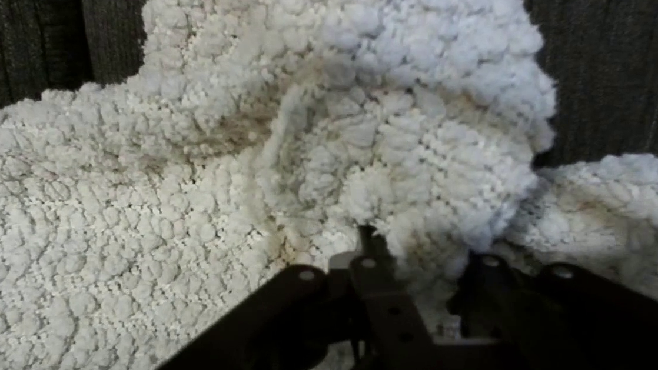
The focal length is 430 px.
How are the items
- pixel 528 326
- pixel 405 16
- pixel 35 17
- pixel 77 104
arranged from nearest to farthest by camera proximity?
pixel 528 326
pixel 405 16
pixel 77 104
pixel 35 17

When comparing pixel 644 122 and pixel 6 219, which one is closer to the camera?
pixel 6 219

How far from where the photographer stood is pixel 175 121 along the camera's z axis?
0.170 meters

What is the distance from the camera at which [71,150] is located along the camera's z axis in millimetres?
192

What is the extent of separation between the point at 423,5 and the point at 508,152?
5.2cm

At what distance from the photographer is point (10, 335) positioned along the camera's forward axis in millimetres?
187

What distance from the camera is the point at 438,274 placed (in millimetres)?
139

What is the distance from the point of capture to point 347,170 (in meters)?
0.150

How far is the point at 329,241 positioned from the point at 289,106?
0.053 m

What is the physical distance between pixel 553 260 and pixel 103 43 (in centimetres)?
23.9

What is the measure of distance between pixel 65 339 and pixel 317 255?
11.9 cm

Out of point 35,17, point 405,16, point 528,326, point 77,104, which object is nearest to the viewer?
point 528,326

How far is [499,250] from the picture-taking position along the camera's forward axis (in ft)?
0.489

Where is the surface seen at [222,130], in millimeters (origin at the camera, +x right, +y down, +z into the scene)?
(-42, -22, 171)

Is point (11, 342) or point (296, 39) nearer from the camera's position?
point (296, 39)

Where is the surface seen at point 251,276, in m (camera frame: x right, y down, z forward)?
(-0.033, 0.039, 0.185)

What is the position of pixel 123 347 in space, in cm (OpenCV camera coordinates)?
(-8.9, 7.1, 18.5)

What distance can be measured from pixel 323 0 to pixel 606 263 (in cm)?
12.8

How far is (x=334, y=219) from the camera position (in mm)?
159

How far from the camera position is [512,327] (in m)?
0.092

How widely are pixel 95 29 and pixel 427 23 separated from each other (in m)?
0.189

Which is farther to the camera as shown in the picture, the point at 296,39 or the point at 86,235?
the point at 86,235

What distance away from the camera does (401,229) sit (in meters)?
0.142
